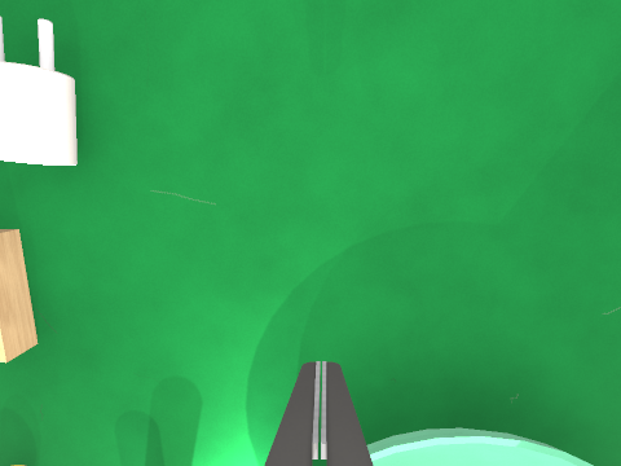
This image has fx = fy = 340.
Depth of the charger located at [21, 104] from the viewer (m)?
Approximately 0.124 m
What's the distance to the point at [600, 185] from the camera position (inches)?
Approximately 5.5 in
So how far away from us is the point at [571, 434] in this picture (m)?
Approximately 0.164 m
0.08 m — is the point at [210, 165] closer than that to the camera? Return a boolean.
False
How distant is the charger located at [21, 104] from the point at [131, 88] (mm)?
Approximately 37 mm
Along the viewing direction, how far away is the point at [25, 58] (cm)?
Approximately 14.3 cm
